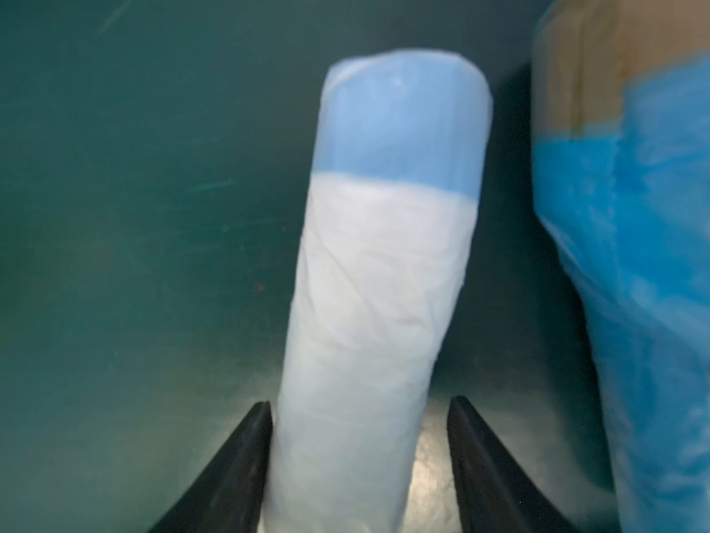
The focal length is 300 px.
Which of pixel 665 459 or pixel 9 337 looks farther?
pixel 9 337

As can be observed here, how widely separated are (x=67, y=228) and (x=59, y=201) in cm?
1.1

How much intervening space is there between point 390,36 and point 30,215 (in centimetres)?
16.4

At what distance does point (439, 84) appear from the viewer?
67 mm

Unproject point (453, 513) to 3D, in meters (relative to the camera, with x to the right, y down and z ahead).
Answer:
(0.026, 0.061, 0.082)

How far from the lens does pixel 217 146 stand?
115mm

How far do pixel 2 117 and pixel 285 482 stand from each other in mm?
178

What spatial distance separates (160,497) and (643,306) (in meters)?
0.181

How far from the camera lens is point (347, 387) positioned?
0.074 meters

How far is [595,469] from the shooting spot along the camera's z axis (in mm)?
114

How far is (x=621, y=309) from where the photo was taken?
0.246 feet

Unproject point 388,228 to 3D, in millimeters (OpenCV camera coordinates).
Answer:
(8, -8, 69)

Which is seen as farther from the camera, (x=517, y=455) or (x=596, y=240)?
(x=517, y=455)

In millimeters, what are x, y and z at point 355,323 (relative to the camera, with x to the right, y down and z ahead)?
(0, 12, 72)

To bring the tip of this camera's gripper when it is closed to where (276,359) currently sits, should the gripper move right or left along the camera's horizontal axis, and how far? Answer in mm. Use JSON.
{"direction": "left", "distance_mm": 34}

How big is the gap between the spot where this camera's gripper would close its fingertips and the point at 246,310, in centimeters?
6.0

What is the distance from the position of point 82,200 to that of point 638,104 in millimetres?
184

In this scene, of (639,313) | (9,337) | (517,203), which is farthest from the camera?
(9,337)

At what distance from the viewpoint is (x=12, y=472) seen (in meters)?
0.134

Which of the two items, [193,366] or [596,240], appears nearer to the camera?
[596,240]

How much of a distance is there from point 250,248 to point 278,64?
0.217ft

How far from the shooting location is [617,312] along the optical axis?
0.077 m

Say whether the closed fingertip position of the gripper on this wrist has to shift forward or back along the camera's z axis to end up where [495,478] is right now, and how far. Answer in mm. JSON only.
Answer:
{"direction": "back", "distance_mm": 30}

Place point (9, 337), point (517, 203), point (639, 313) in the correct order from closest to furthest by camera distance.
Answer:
point (639, 313) < point (517, 203) < point (9, 337)

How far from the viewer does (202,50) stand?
0.112m

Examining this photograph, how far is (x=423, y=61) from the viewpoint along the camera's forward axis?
0.218 feet

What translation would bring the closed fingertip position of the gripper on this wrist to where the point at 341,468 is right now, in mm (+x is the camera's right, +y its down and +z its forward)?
(-5, -1, -21)
